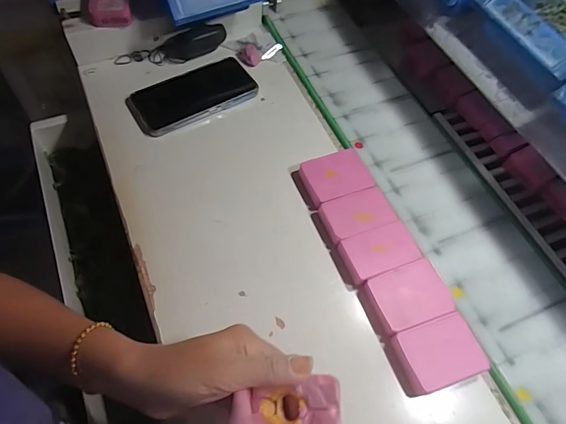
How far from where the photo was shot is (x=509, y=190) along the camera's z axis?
46.6cm

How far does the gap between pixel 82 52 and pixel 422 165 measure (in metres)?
0.436

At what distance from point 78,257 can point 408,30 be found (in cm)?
52.8

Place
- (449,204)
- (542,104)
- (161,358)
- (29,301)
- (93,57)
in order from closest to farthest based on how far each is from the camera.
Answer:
(161,358), (29,301), (542,104), (449,204), (93,57)

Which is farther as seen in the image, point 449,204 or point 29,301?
point 449,204

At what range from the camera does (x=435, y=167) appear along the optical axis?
1.516 feet

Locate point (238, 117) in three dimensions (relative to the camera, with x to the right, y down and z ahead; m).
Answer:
(-0.056, -0.115, 0.483)

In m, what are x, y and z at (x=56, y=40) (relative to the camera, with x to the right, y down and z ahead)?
(-0.387, -0.290, 0.658)

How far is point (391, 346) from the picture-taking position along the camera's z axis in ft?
1.171

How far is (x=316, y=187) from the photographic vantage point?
41.8 centimetres

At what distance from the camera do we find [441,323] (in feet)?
1.170

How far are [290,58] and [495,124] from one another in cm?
26.7

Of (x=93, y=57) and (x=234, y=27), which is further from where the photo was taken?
(x=234, y=27)

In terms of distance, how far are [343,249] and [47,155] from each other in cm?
42.4

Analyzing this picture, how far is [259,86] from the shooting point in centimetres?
49.7

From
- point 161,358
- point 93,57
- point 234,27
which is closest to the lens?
point 161,358

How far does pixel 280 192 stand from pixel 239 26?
0.874 ft

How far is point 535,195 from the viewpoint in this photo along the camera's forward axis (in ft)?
1.512

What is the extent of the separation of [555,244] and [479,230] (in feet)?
0.281

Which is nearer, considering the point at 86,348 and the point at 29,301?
the point at 86,348

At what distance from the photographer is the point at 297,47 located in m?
0.540

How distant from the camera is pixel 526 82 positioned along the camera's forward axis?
0.387m

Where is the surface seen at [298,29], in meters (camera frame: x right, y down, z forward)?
(0.020, -0.253, 0.557)
